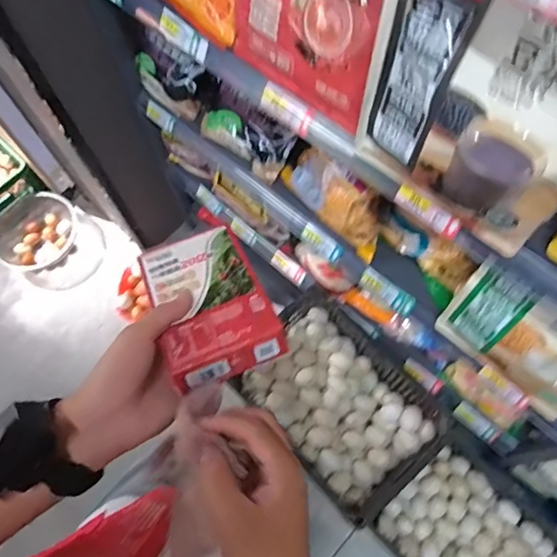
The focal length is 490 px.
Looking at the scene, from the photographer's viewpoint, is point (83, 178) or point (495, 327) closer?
point (495, 327)

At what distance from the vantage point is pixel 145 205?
69.02 inches

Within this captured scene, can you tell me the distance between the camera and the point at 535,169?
47.9 centimetres

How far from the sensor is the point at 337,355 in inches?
46.18

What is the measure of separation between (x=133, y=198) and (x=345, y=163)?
1.069 m

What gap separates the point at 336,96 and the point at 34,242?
4.538 ft

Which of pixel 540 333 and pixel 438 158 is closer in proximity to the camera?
pixel 438 158

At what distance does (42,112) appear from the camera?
1.494 meters

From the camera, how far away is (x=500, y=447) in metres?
1.069

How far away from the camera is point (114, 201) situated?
1.728m

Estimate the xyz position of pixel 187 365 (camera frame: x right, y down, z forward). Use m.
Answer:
(-0.072, 0.070, 0.392)

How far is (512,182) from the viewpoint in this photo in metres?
0.507

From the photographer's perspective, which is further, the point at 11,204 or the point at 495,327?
the point at 11,204

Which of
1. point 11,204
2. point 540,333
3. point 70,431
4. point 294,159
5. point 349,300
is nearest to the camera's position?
point 70,431

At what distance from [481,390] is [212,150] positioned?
78.9cm

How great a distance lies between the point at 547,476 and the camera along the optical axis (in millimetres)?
997

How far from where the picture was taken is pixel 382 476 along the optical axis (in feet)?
3.610

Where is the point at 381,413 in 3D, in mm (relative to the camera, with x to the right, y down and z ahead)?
(240, 313, 1141)

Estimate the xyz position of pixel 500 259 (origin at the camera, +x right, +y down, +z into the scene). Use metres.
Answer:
(0.319, -0.027, 0.706)

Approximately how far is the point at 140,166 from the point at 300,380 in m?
0.986

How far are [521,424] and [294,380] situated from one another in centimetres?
49.5

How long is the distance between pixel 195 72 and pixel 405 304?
0.642 m

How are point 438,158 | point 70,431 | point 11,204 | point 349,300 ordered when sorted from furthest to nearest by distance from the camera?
point 11,204 > point 349,300 > point 438,158 > point 70,431
